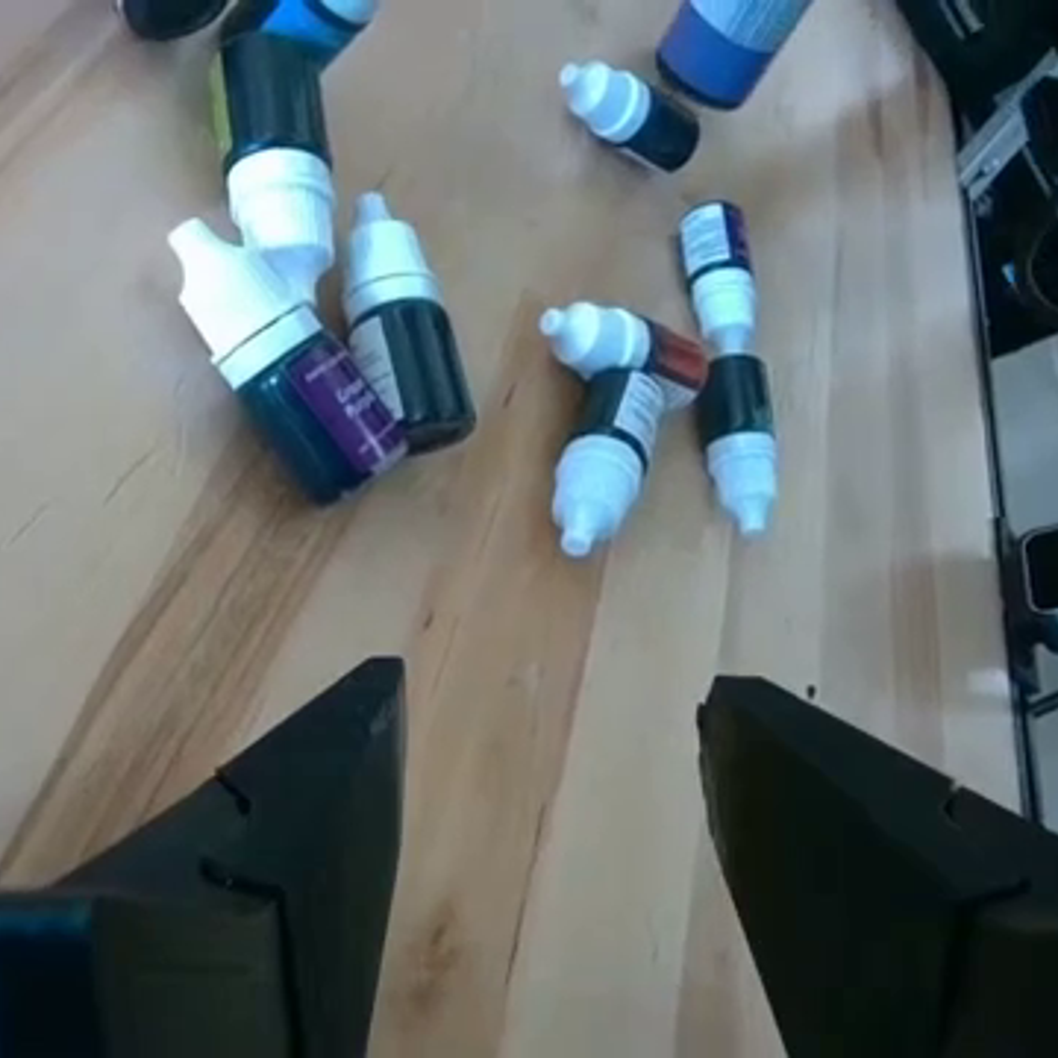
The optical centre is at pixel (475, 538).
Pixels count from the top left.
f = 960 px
Q1. where is the small dark food coloring bottle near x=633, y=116 relative to the camera? answer as x, y, z in centimetres, using x right, y down, z forward.
A1. 3.3, -8.9, 20.0

